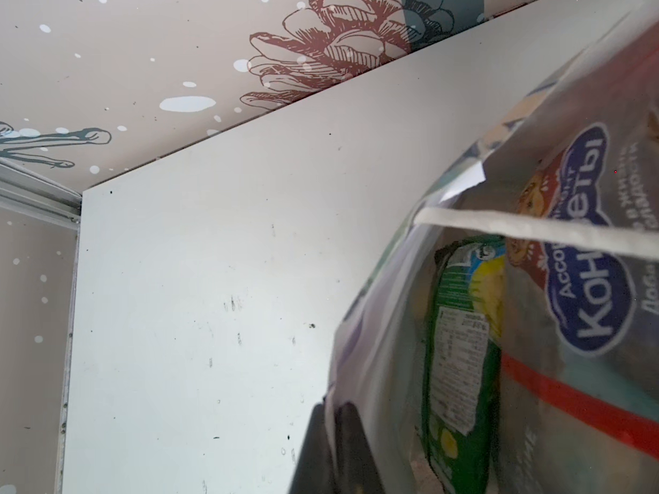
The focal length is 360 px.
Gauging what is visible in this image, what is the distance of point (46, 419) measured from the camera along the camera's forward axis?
1.630ft

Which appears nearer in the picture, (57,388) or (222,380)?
(222,380)

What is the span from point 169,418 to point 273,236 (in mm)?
213

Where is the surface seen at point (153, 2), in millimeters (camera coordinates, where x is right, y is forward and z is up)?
(-167, 326, 217)

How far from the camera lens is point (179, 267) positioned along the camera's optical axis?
0.45m

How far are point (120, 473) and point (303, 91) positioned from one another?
0.46m

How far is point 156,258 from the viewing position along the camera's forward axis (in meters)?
0.46

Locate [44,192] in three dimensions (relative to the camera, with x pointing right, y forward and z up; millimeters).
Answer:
(-412, 520, 76)

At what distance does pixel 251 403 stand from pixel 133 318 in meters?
0.19

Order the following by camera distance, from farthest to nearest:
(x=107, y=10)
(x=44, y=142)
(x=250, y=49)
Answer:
(x=44, y=142) → (x=250, y=49) → (x=107, y=10)

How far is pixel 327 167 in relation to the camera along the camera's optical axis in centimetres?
41.1

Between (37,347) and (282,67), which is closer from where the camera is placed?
(282,67)

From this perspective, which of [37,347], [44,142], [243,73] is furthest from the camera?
[37,347]

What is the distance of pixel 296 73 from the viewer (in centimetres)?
42.9

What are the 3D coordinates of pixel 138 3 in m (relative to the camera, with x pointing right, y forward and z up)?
(-0.180, 0.323, 0.215)

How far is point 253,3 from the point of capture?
34.3cm

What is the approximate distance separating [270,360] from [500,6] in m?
0.45

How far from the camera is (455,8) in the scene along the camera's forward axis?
1.261 feet

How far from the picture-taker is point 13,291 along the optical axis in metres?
0.49

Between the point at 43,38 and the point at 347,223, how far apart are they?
0.34 meters

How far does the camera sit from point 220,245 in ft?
1.43

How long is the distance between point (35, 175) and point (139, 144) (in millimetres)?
160

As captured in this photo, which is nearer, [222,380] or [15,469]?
[222,380]
